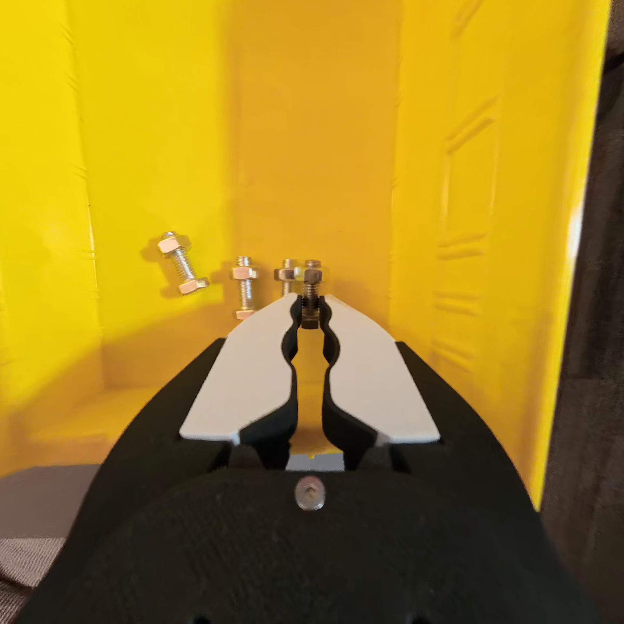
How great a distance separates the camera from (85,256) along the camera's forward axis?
153 millimetres

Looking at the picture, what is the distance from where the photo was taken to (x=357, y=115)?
0.516 ft

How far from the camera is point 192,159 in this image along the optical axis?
0.509 feet

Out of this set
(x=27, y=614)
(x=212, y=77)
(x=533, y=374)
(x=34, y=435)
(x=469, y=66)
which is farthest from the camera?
(x=212, y=77)

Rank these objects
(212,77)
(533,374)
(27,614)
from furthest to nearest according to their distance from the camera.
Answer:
(212,77), (533,374), (27,614)

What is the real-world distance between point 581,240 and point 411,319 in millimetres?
1212

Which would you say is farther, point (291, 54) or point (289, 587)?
point (291, 54)

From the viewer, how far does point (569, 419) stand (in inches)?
40.03

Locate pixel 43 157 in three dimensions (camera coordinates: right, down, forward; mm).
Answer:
(-133, -77, 130)

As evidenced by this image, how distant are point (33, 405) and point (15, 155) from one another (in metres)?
0.12

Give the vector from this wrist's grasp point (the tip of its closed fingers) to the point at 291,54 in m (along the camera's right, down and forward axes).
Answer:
(-0.012, -0.141, 0.005)

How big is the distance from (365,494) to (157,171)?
18.8cm

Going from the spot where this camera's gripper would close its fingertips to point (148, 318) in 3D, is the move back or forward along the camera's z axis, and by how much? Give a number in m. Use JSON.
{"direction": "forward", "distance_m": 0.021}

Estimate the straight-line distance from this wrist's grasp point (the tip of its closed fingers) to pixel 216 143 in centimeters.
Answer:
10.9

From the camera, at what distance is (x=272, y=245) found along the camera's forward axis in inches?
6.50

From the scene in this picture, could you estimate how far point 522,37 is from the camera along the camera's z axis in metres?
0.08

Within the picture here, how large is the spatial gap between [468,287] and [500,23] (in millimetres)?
91

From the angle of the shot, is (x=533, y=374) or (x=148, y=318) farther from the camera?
(x=148, y=318)

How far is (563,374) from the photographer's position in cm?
99.1

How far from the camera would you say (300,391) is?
0.17 m

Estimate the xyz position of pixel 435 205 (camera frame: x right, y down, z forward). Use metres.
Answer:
(0.060, -0.051, 0.126)

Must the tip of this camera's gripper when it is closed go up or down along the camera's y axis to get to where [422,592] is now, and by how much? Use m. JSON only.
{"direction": "down", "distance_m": 0.049}

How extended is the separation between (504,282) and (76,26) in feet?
0.81

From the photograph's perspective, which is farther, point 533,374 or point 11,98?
point 11,98

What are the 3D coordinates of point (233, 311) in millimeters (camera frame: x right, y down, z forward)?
(-51, 0, 169)

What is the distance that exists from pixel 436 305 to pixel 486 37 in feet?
0.34

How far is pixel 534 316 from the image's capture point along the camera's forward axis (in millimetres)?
81
